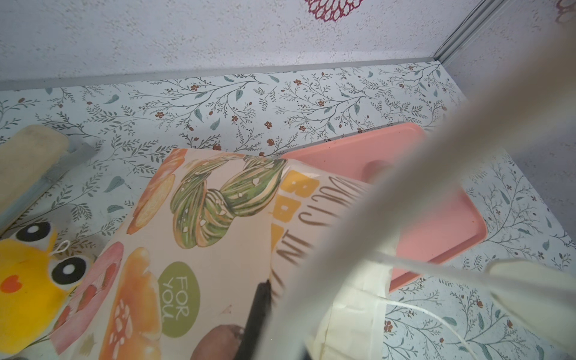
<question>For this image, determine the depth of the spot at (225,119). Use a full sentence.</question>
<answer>Seen from the camera, the spot at (225,119) lies at a depth of 0.41 m.</answer>
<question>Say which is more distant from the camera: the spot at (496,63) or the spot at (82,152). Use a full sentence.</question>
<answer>Between the spot at (82,152) and the spot at (496,63), the one that lies farther from the camera is the spot at (496,63).</answer>
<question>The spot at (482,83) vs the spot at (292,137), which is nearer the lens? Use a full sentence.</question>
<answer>Between the spot at (292,137) and the spot at (482,83), the nearer to the camera turns out to be the spot at (292,137).</answer>
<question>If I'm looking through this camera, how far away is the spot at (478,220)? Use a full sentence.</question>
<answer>The distance from the camera to the spot at (478,220) is 0.42 m.</answer>
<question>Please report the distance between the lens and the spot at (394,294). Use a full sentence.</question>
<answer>The depth of the spot at (394,294) is 0.34 m.</answer>
